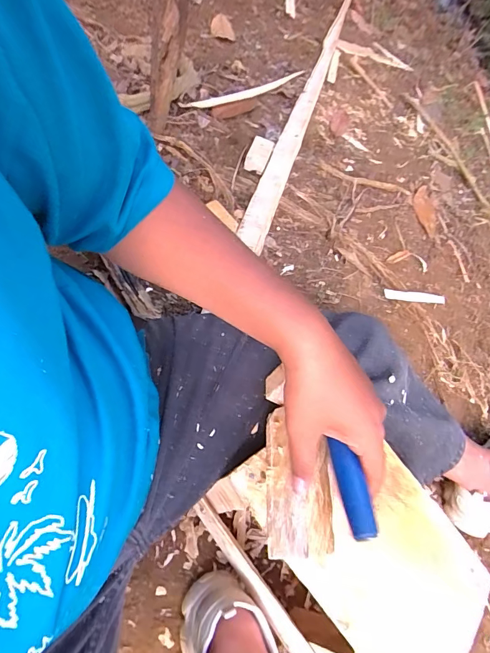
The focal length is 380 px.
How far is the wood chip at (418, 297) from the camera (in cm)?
83.6
